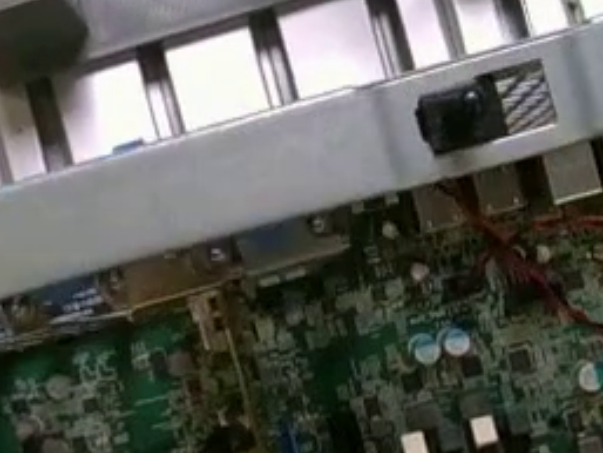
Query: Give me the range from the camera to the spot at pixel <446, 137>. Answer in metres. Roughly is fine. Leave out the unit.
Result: 0.15
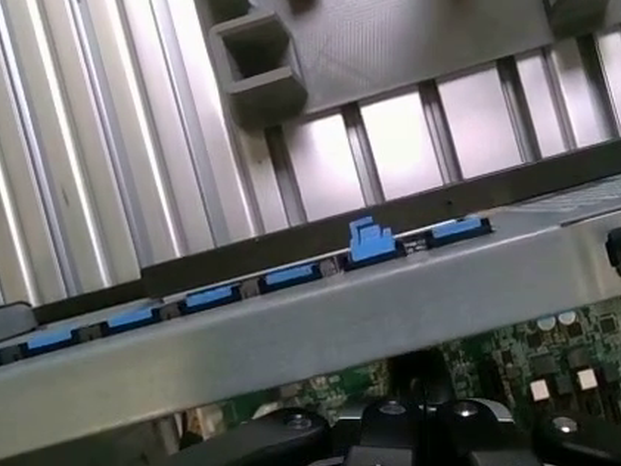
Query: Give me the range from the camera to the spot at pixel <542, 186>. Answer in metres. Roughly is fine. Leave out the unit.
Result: 0.27
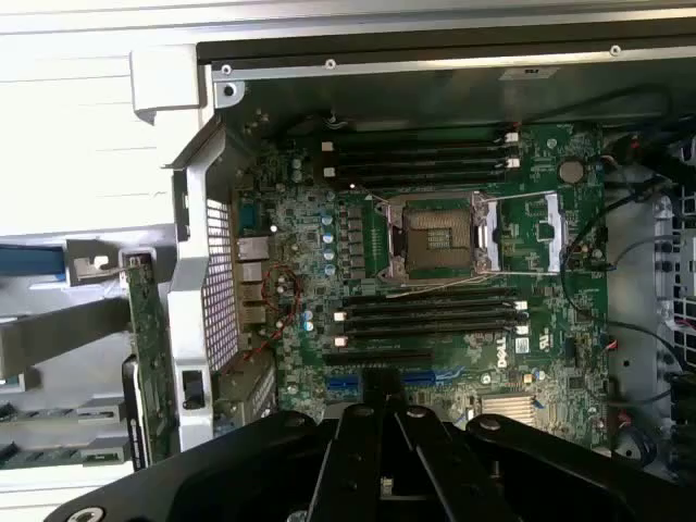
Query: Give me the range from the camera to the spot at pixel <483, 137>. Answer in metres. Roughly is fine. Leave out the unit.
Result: 0.36
